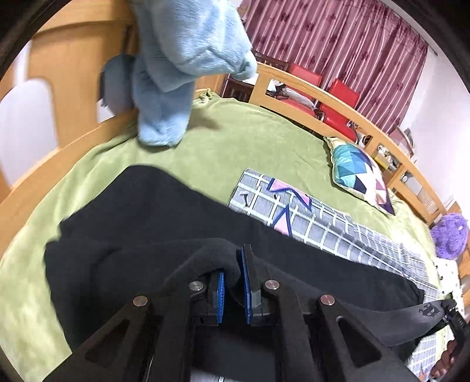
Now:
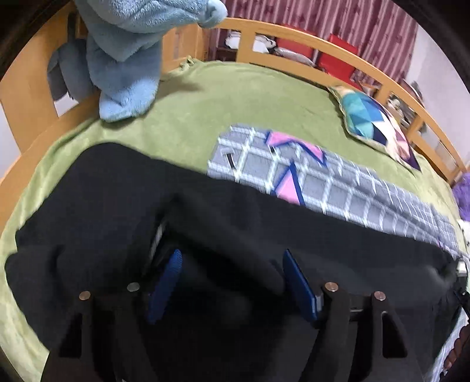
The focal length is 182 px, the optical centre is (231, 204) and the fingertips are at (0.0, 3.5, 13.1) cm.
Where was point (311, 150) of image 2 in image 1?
[301, 197]
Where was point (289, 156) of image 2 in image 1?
[285, 201]
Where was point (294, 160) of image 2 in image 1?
[289, 204]
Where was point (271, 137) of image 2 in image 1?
[273, 184]
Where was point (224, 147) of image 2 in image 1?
[243, 190]
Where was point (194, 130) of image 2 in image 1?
[216, 166]
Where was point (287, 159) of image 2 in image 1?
[284, 203]
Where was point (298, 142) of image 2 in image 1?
[292, 190]
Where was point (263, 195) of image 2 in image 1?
[265, 227]
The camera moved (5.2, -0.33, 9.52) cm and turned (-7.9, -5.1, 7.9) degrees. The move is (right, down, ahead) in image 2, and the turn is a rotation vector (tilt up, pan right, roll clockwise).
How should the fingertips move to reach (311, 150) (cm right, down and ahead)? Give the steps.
Same point in image 1: (301, 197)
Lens distortion: too large to triangulate
Depth ~ 27.6 cm
Right of the camera ~ 13.4 cm
Down from the camera ~ -9.1 cm
From the fingertips = (right, down, depth) - fingertips = (13.4, -9.1, 27.6) - (0.0, 3.5, 13.1) = (13.4, -12.6, 14.5) cm
Between the fingers? no
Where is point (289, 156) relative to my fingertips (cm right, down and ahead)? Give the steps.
Same point in image 1: (285, 201)
Lens distortion: small
Without the rotation = (285, 201) rotated by (7.9, 5.1, -7.9) degrees = (301, 166)
Parallax in x = 301 - 289 = 12 px
Pixels from centre = 301 - 231 = 70 px
Depth = (focal length * move right - pixels from centre * move ahead) / parallax = (182 * 5.2 - 70 * 9.52) / 12 = (946.4 - 666.4) / 12 = 280 / 12 = 23.3 cm
Right of the camera ~ 7.9 cm
Down from the camera ~ -6.5 cm
From the fingertips = (right, down, depth) - fingertips = (7.9, -6.5, 23.3) - (0.0, 3.5, 13.1) = (7.9, -10.0, 10.2) cm
Between the fingers? no
